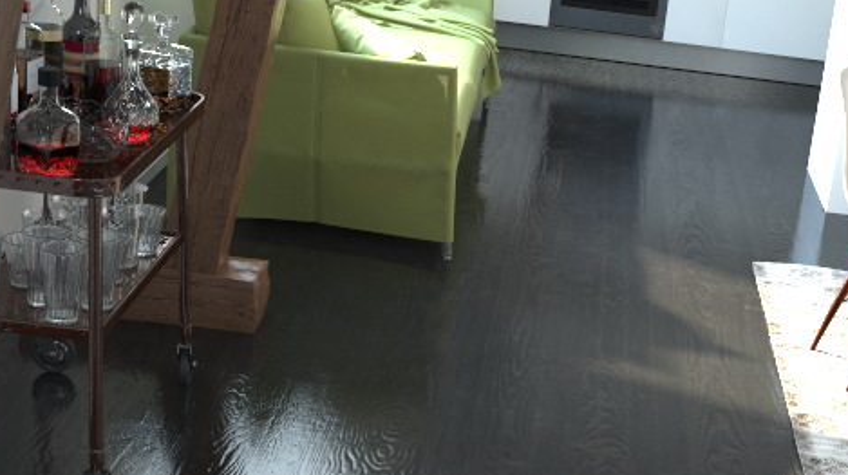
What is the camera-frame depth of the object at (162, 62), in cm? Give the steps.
Edge pixels: (163, 13), (163, 111)
Actual span parallel to the image plane ≈ 21.7 cm
Span in the image = 111 - 13 = 98 px
Focal length ≈ 1600 px
Distance = focal length · actual span / span in the image = 1600 · 21.7 / 98 = 354.3 cm
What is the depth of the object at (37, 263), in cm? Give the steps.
Edge pixels: (39, 222), (45, 306)
Actual span parallel to the image plane ≈ 17.0 cm
Span in the image = √((45 - 39)² + (306 - 222)²) = 84 px
Distance = focal length · actual span / span in the image = 1600 · 17.0 / 84 = 323.8 cm
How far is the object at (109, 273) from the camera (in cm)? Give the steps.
Edge pixels: (108, 227), (104, 310)
Actual span parallel to the image plane ≈ 16.7 cm
Span in the image = √((108 - 104)² + (310 - 227)²) = 83 px
Distance = focal length · actual span / span in the image = 1600 · 16.7 / 83 = 321.9 cm
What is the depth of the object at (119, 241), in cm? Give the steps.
Edge pixels: (122, 204), (119, 270)
Actual span parallel to the image plane ≈ 14.5 cm
Span in the image = √((122 - 119)² + (270 - 204)²) = 66 px
Distance = focal length · actual span / span in the image = 1600 · 14.5 / 66 = 351.5 cm
